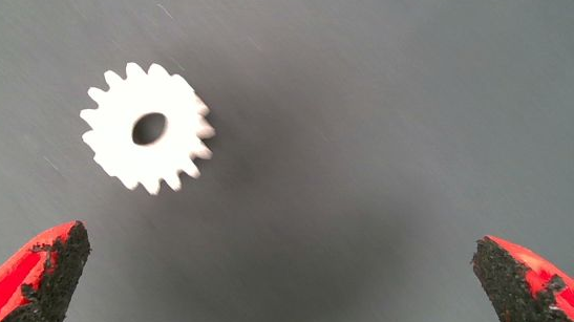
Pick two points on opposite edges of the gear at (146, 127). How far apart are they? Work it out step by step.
Physical size ≈ 4.2 cm
Endpoints: (108, 86), (193, 177)
Apparent size = √((193 - 108)² + (177 - 86)²) = 125 px
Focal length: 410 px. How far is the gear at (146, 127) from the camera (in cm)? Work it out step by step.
Distance = focal length · physical size / apparent size = 410 · 4.2 / 125 = 13.8 cm
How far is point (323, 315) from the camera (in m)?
0.180
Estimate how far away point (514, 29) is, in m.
0.187
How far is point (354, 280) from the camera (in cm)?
18.2
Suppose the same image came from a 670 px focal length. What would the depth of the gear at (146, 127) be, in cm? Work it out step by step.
Distance = focal length · physical size / apparent size = 670 · 4.2 / 125 = 22.5 cm
